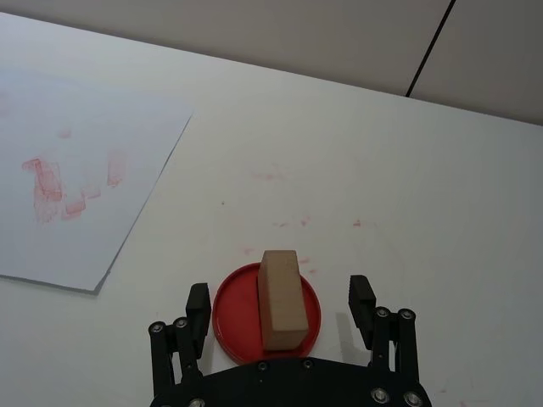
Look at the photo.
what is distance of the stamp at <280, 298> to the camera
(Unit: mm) Depth: 184 millimetres.
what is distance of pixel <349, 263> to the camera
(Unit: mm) Depth: 255 millimetres.
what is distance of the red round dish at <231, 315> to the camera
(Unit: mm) Depth: 208 millimetres.
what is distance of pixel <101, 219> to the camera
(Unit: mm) Depth: 245 millimetres.
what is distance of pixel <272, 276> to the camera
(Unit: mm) Depth: 192 millimetres.
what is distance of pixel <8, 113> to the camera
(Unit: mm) Depth: 287 millimetres.
